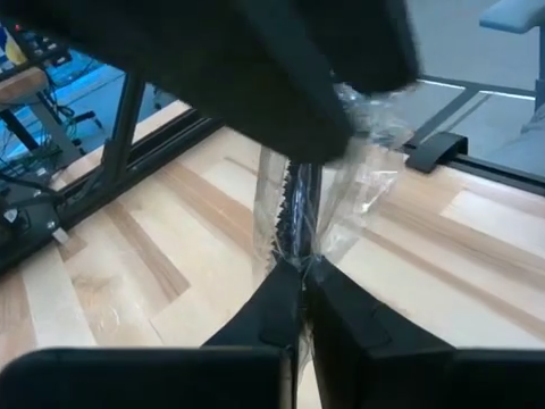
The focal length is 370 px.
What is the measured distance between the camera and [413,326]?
0.065 m

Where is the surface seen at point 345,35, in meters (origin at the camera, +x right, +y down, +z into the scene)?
(0.017, -0.039, 0.086)

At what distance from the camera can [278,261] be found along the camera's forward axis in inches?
4.12

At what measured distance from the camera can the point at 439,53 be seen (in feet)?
7.089

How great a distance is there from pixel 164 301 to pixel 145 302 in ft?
0.060

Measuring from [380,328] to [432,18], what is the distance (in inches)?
118.18

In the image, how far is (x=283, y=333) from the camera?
2.42 inches

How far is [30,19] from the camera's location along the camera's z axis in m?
0.068

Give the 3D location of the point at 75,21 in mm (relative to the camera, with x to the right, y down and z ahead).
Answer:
(-35, -33, 66)

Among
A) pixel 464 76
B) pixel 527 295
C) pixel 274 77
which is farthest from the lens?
pixel 464 76

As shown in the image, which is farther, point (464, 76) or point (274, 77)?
point (464, 76)

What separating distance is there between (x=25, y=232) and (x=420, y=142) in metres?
0.446

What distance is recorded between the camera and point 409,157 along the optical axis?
0.343 metres

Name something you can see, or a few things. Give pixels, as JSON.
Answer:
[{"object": "clear plastic sachet", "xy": [327, 188]}]

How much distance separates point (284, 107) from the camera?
67mm

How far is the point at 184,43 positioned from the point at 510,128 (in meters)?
1.909

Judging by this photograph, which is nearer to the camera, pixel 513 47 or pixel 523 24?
pixel 523 24

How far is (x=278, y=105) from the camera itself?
0.067 m
